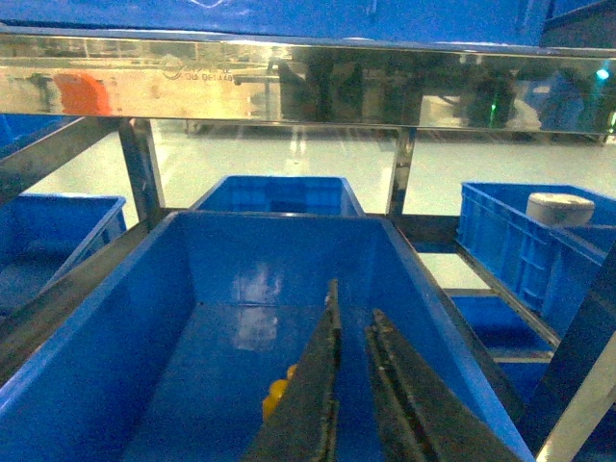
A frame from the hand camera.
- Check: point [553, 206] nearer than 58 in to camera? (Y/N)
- Y
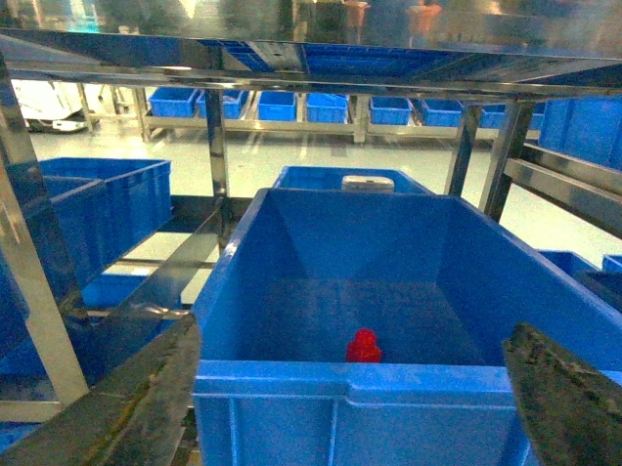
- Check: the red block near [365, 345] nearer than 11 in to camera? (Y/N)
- N
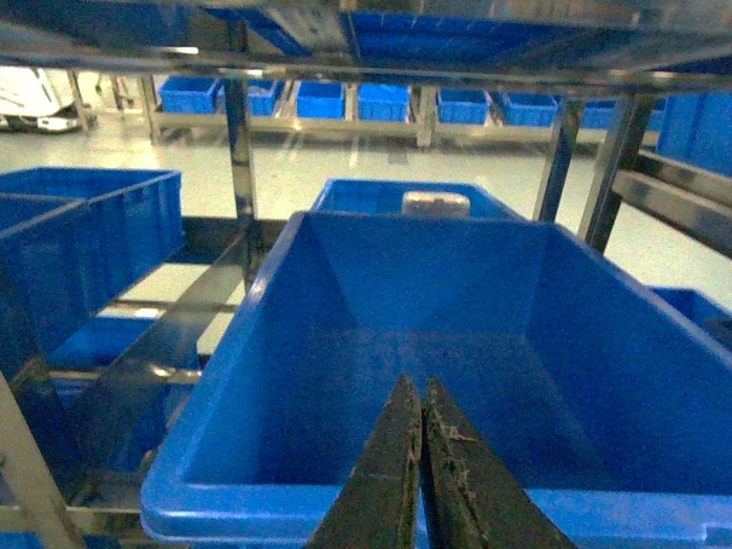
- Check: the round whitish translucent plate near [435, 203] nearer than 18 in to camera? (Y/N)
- N
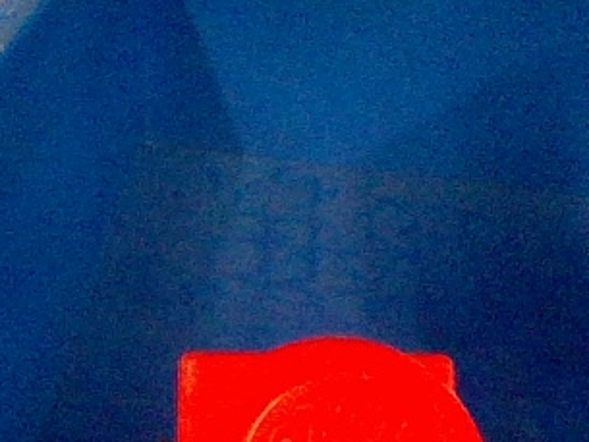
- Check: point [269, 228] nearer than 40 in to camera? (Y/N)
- Y
